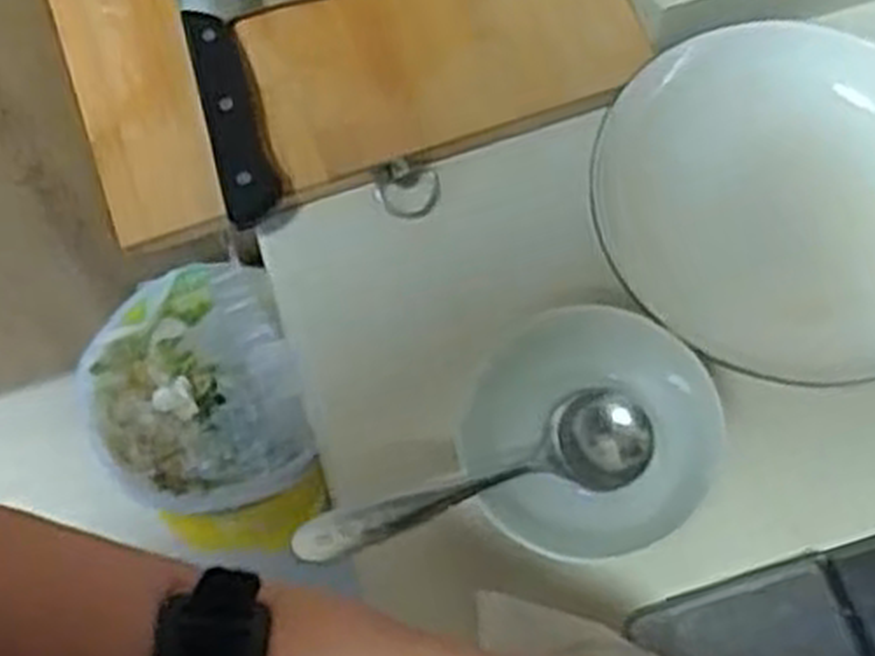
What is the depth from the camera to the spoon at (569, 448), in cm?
51.5
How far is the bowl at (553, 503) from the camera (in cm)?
53.5
